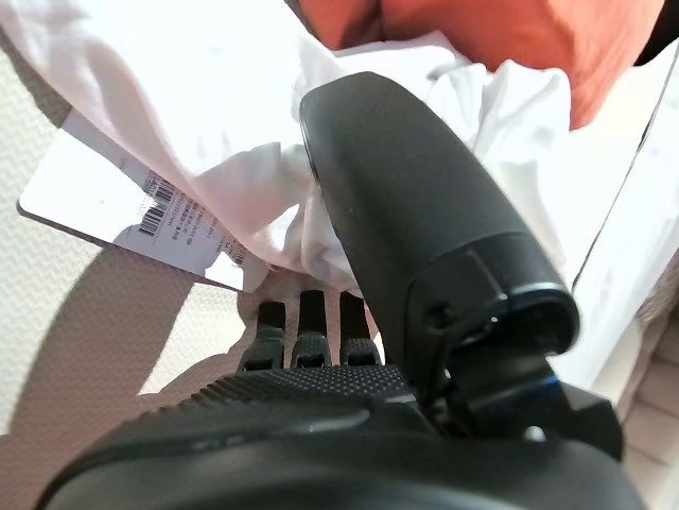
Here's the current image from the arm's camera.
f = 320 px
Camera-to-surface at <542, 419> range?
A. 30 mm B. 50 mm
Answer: B. 50 mm
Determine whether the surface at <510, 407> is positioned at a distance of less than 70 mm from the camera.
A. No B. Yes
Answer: B. Yes
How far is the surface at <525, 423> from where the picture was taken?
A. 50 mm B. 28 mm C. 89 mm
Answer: A. 50 mm
